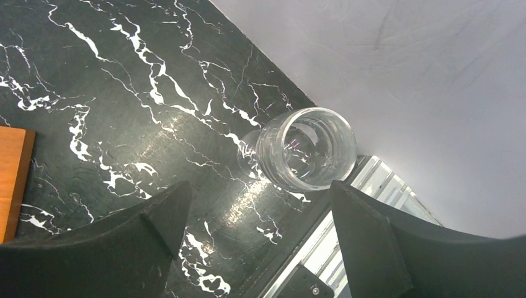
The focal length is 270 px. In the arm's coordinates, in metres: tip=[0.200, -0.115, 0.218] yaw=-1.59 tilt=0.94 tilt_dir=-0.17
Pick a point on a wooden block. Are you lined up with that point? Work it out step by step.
Wooden block: at (17, 139)
Going straight down, the gripper lands at: (227, 174)
Gap right in the image ≈ -0.222 m
Gap up in the image ≈ 0.040 m
Image right, in the arm's axes = (cos(yaw), sin(yaw)) = (cos(-1.59), sin(-1.59)) = (-0.019, -1.000)
Image up, in the arm's axes = (-sin(yaw), cos(yaw)) = (1.000, -0.019)
Move = gap right × image right + gap up × image up = -0.222 × (-0.019, -1.000) + 0.040 × (1.000, -0.019) = (0.044, 0.221) m
Goal = tip + move = (0.200, -0.115) + (0.044, 0.221) = (0.244, 0.106) m
Distance to move = √(0.044² + 0.221²) = 0.225 m
Lined up (within 0.02 m)? 0.225 ≥ 0.02, so no
